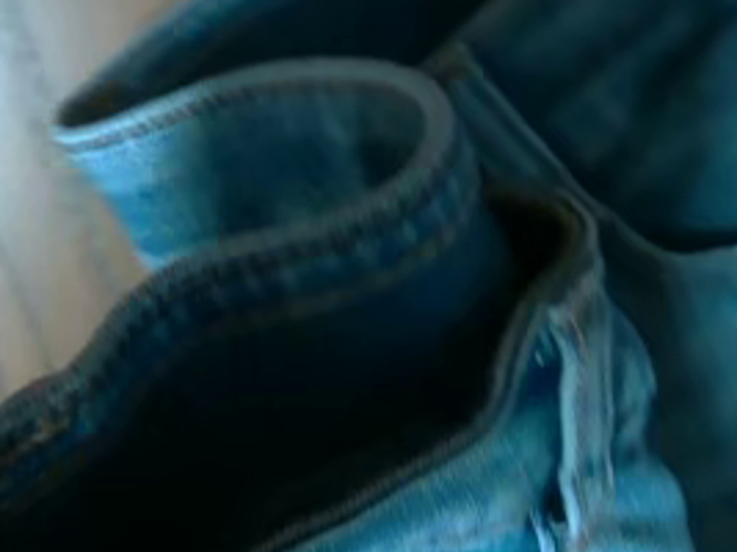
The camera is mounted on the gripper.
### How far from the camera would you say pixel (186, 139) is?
The depth is 17.5 centimeters.

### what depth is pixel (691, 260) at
The camera is 21.2 centimeters from pixel (691, 260).

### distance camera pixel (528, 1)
Estimated at 18.4 centimeters.

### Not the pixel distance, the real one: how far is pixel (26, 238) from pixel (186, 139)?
About 4.7 centimeters apart.

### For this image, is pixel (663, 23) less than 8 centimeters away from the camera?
no

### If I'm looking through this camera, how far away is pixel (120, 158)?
Maybe 18.5 centimeters.

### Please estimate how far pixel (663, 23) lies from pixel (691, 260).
Around 5.3 centimeters.

